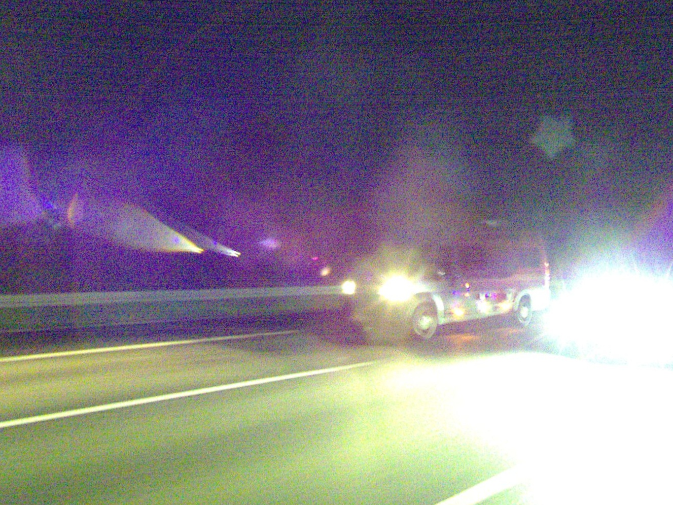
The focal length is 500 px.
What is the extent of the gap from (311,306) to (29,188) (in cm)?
1006

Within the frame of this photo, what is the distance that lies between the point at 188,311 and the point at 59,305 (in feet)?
11.4

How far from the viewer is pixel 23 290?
13.0 meters

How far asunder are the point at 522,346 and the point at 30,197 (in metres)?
15.4

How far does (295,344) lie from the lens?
31.5 ft

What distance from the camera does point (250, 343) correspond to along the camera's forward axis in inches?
385

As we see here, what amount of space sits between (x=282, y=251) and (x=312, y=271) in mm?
1981

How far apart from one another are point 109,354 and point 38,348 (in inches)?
59.3

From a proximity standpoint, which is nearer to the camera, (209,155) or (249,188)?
(249,188)

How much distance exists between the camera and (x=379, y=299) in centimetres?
1089

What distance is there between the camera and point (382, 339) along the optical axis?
10.3 meters

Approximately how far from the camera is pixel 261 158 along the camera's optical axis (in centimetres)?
2282

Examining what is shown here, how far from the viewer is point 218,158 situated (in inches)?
979

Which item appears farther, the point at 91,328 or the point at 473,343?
the point at 91,328

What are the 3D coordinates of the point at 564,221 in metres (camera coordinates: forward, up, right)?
(49.99, 2.95, 22.53)

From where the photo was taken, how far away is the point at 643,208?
153 ft

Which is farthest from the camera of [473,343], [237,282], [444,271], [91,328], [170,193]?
[170,193]

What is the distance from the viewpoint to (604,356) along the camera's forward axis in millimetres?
8502

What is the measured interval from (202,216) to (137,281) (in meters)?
5.58

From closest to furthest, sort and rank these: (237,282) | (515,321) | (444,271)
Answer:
(444,271) < (515,321) < (237,282)

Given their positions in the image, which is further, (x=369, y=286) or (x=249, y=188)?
(x=249, y=188)

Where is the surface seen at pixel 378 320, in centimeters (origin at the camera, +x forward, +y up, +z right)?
(1105, -144, 92)

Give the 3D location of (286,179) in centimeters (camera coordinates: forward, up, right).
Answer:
(2457, 342, -244)
